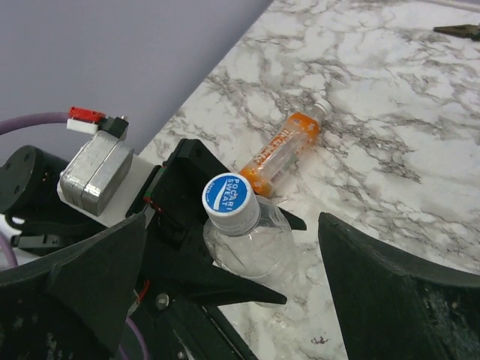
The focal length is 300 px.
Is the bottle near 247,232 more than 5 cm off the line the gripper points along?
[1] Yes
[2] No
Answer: 2
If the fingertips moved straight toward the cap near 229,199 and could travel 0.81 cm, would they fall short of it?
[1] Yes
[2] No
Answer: 1
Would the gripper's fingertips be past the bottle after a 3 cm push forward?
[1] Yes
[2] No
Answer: 1
